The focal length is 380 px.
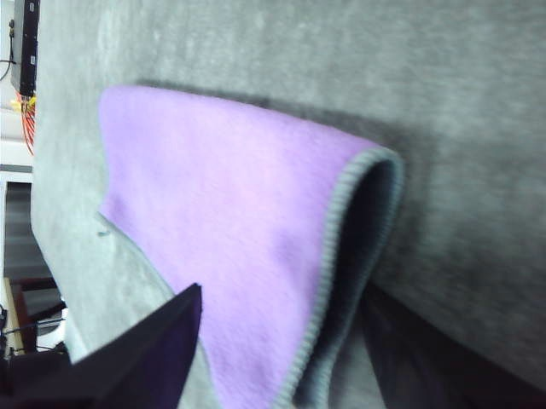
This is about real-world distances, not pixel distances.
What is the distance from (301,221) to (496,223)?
57mm

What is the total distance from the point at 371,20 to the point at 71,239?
1.476 ft

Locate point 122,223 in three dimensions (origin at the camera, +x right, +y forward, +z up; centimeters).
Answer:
(-11.6, 28.4, -1.5)

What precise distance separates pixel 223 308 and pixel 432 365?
109mm

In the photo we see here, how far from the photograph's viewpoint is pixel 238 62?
0.185 meters

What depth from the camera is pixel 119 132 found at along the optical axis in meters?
0.274

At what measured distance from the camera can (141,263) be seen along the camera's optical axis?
0.927 ft

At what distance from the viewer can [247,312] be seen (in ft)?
0.510

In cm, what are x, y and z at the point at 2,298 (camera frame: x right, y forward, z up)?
(-87.3, 121.2, -30.0)

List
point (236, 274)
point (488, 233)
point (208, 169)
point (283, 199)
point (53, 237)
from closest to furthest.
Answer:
point (488, 233) → point (283, 199) → point (236, 274) → point (208, 169) → point (53, 237)

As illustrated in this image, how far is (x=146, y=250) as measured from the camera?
252 millimetres

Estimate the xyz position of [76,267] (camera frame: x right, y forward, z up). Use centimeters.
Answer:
(-23.2, 44.1, -7.4)

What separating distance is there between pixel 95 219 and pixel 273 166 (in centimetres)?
29.9

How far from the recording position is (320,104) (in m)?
0.142

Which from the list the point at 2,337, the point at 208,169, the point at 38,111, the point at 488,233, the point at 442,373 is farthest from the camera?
the point at 2,337

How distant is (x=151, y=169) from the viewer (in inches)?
9.50

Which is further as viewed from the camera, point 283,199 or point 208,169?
point 208,169

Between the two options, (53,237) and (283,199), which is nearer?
(283,199)

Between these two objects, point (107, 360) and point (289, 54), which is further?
point (289, 54)

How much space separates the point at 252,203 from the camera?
155 mm

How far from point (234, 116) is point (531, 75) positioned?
0.358 ft

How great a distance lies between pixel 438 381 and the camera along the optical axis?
0.074 meters

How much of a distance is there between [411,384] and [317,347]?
4.6 cm
